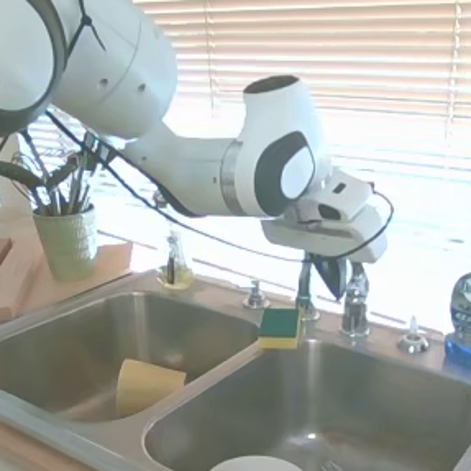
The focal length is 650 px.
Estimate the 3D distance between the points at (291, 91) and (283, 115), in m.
0.031
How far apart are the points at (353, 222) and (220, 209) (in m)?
0.172
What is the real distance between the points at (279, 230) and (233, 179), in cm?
21.8
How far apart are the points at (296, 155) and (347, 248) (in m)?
0.174
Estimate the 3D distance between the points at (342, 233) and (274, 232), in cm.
12.8
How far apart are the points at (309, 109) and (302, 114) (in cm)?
1.5
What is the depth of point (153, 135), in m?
0.703
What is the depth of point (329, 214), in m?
0.809
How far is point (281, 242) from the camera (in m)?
0.946
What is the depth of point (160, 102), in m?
0.553
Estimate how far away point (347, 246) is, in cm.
85.7
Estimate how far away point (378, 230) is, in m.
0.835
